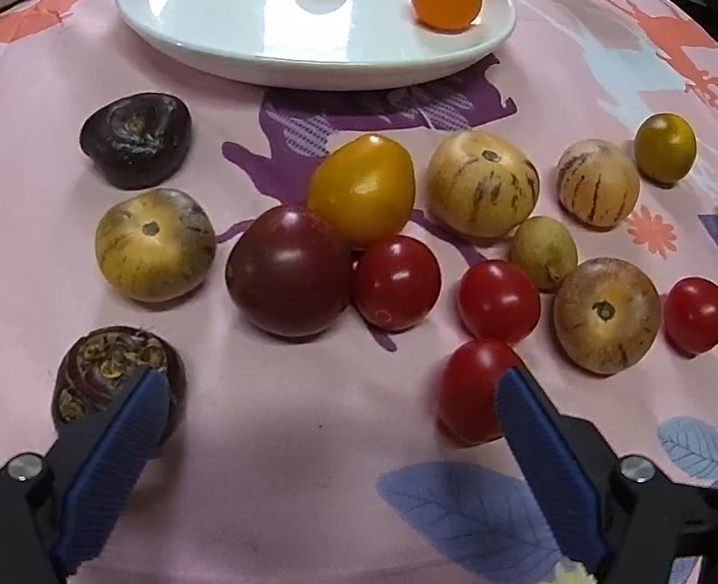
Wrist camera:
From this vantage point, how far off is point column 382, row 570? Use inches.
around 4.9 inches
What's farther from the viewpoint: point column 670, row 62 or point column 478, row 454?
point column 670, row 62
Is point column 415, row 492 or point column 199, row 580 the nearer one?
point column 199, row 580
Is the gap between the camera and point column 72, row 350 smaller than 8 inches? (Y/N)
Y
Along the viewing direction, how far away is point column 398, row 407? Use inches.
around 6.0 inches
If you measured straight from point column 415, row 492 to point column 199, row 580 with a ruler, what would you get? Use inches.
around 2.7 inches
